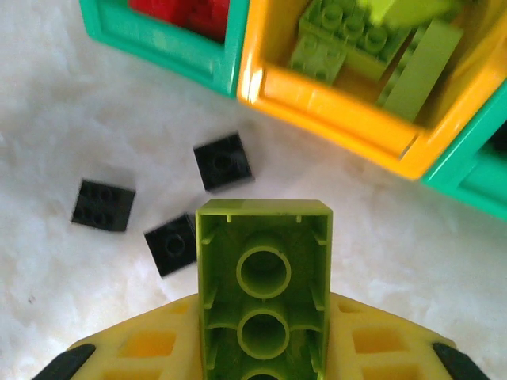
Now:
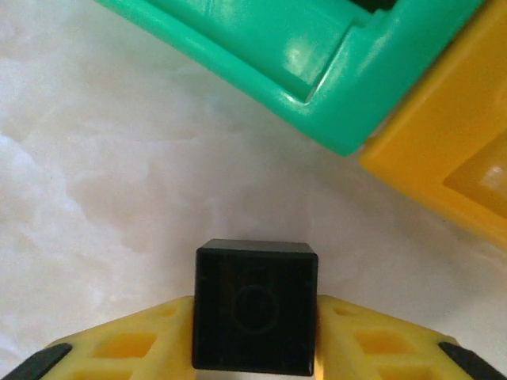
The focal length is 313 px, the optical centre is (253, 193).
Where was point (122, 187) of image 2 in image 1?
[151, 136]
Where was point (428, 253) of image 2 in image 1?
[291, 146]
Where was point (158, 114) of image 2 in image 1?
[165, 102]
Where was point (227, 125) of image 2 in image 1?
[195, 103]
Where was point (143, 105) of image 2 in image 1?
[158, 100]
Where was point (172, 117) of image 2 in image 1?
[171, 103]
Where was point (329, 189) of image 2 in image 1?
[242, 124]
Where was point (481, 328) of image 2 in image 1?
[319, 176]
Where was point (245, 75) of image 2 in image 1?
[192, 74]
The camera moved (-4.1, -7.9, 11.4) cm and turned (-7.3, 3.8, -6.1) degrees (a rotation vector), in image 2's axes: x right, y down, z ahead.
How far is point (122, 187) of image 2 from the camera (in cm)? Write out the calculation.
Same point in image 1: (151, 136)
Lens distortion: small
With the camera's turn undone = (151, 136) rotated by (7.3, -3.8, 6.1) degrees = (133, 79)
Parallax in y = 79 - 187 = -108 px
Pixels from centre = 79 - 193 = -114 px
Depth = (focal length × move down - pixels from centre × move ahead) / parallax = (313 × (-7.9) - (-114) × 11.4) / (-108) = (-2472.7 - (-1299.6)) / (-108) = -1173.1 / (-108) = 10.9 cm
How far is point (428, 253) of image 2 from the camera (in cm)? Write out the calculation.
Same point in image 1: (291, 146)
Lens distortion: small
With the camera's turn undone = (291, 146) rotated by (7.3, -3.8, 6.1) degrees = (278, 108)
Parallax in x = 278 - 428 = -150 px
Pixels from centre = 278 - 253 = 25 px
Depth = (focal length × move right - pixels from centre × move ahead) / parallax = (313 × (-4.1) - 25 × 11.4) / (-150) = (-1283.3 - 285) / (-150) = -1568.3 / (-150) = 10.5 cm
